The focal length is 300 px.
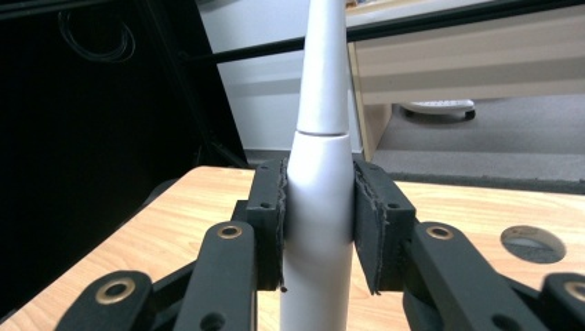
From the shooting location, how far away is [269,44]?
1.09 meters

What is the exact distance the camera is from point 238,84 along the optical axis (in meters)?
1.58

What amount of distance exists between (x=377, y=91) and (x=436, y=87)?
241 mm

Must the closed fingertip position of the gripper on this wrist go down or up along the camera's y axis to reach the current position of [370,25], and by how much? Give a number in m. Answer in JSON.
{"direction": "up", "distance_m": 0.443}

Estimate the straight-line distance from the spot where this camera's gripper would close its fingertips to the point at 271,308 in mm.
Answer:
236

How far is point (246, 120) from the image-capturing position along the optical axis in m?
1.68

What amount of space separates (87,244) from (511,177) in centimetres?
166.6

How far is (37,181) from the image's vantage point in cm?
97.4

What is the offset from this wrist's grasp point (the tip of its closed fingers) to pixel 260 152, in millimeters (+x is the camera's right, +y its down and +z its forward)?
(-195, -81, 1640)

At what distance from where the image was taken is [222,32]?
4.969 feet

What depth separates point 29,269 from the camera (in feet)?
3.17

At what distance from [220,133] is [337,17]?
156.1 centimetres

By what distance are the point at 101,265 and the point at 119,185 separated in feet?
2.94

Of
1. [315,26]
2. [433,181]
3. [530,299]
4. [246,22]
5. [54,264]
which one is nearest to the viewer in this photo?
[530,299]

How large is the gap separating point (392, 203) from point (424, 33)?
4.189 ft

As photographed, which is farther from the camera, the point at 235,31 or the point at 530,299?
the point at 235,31

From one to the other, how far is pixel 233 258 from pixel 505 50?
132.8 centimetres

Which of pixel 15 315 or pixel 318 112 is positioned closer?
pixel 318 112

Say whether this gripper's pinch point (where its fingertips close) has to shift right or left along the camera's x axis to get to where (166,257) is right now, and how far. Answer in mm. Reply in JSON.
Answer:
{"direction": "left", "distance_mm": 179}

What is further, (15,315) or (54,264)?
(54,264)

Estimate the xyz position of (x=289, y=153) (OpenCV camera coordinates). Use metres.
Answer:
(-0.016, -0.063, 1.671)

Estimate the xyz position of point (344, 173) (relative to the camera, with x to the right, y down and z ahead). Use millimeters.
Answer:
(16, 2, 92)

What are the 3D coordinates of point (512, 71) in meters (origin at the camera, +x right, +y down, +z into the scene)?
(0.800, -0.342, 1.078)

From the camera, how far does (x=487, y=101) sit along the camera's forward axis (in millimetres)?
1793

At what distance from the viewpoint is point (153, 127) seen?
134.0 cm

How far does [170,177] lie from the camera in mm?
1427

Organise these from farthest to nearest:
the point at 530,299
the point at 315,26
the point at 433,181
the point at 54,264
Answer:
the point at 433,181 → the point at 54,264 → the point at 315,26 → the point at 530,299
